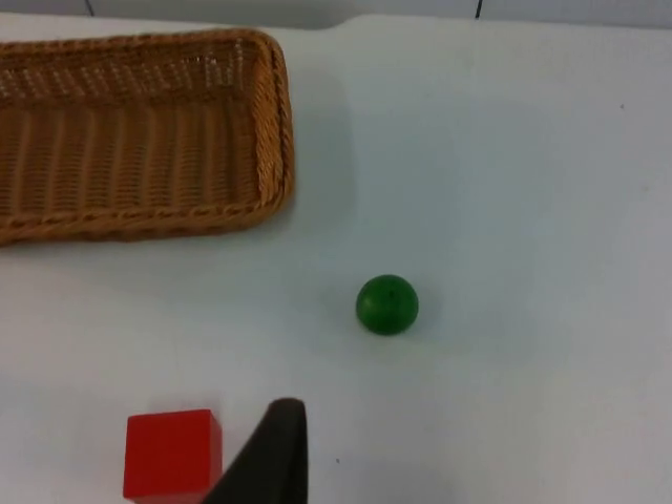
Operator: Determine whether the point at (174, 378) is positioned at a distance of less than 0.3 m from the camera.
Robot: No.
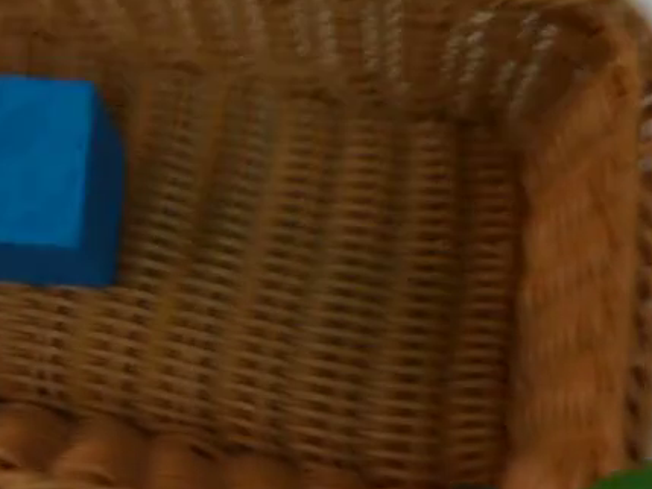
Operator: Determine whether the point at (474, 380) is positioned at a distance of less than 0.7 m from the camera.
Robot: Yes.
